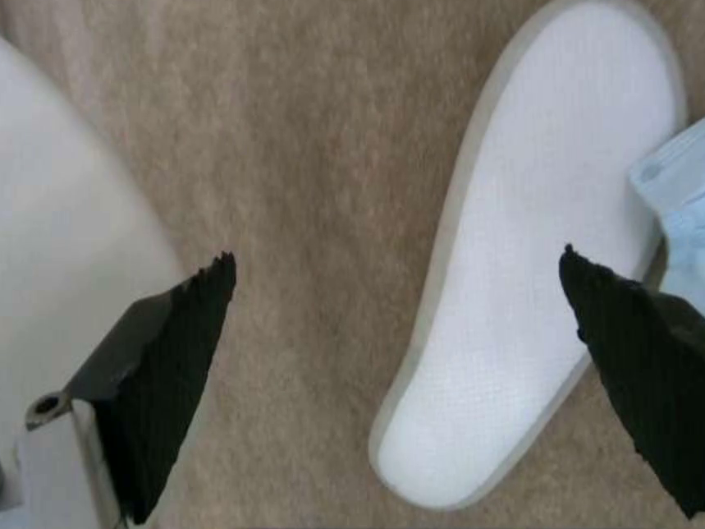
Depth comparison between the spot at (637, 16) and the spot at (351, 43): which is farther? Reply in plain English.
It's the spot at (351, 43).

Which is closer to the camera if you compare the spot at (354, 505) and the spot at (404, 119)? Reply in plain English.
It's the spot at (404, 119).

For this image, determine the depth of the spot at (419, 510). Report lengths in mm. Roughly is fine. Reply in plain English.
It's roughly 316 mm from the lens.

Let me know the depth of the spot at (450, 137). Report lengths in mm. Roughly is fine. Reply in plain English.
I'd say 277 mm.

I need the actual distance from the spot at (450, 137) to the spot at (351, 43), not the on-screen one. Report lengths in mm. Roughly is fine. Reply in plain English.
roughly 97 mm

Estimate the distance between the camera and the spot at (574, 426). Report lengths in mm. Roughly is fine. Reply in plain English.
247 mm or so.

